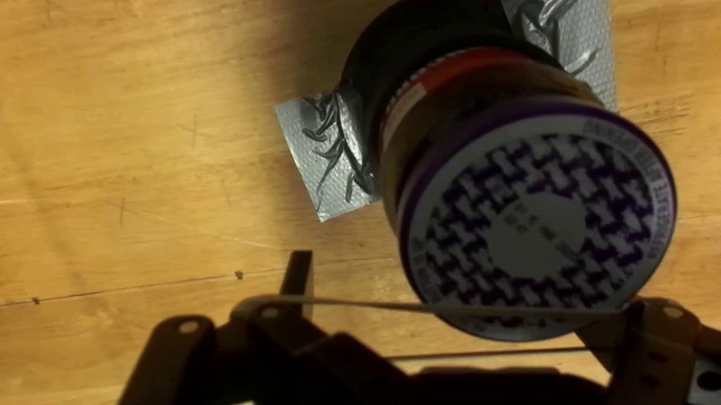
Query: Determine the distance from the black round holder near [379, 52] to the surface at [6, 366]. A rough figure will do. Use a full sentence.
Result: Taking depth into account, the black round holder near [379, 52] and the surface at [6, 366] are 33 cm apart.
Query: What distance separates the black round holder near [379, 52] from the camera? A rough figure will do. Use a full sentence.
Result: The distance between the lens and the black round holder near [379, 52] is 20 cm.
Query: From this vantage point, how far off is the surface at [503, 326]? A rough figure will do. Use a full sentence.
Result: Relative to the camera, the surface at [503, 326] sits at a depth of 12 cm.
